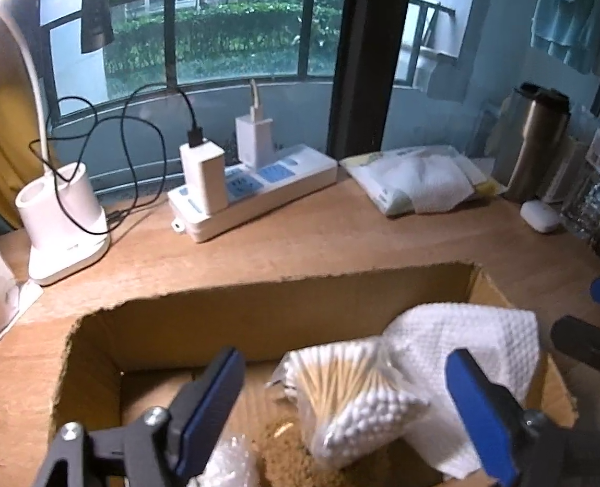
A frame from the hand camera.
the white textured cloth seen at 480,346 depth value: 14.6 cm
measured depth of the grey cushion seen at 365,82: Grey cushion not visible
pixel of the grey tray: No grey tray in view
